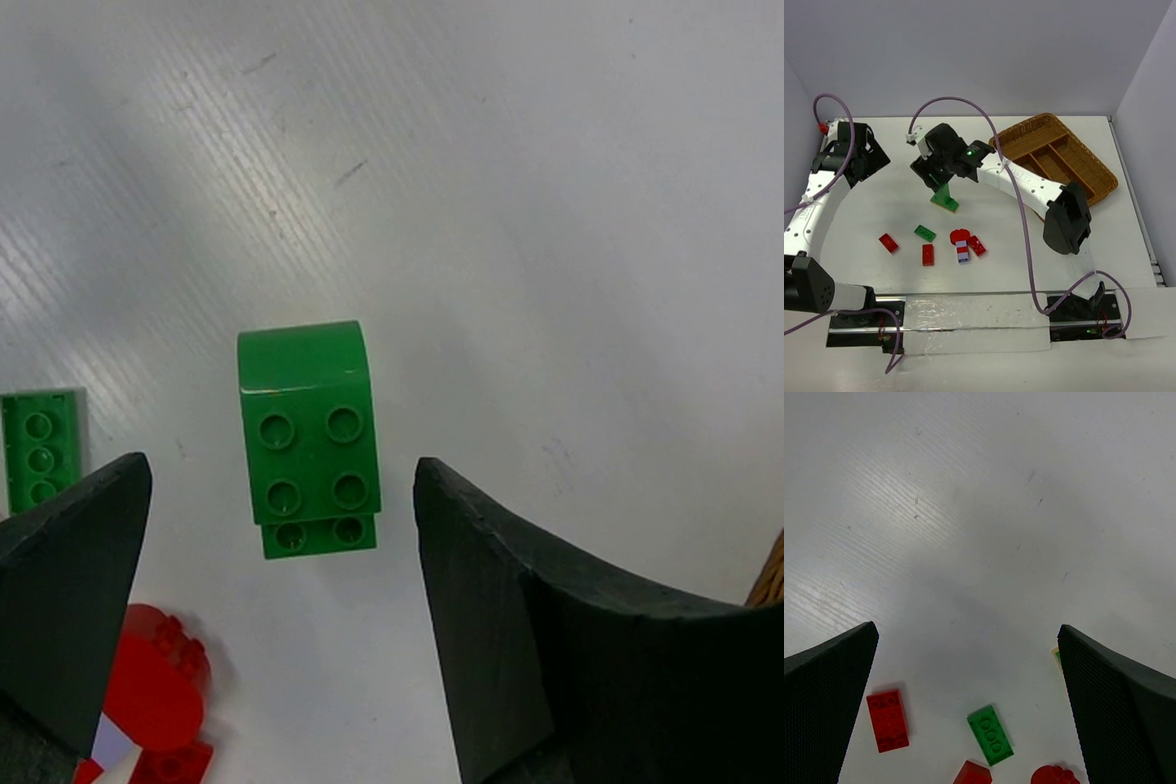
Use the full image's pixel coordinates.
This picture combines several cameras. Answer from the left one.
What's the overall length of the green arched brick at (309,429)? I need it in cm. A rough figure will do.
around 6 centimeters
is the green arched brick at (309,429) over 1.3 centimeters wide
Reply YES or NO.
YES
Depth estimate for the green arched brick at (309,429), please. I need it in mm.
around 155 millimeters
